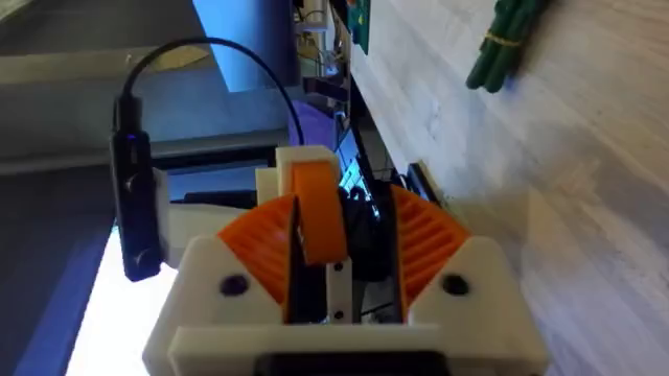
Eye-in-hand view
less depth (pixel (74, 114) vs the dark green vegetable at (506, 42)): The dark green vegetable at (506, 42).
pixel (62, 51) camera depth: 354 cm.
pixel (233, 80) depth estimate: 192 cm.
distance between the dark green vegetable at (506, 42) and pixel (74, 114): 419 cm.
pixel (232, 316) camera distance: 12 cm.
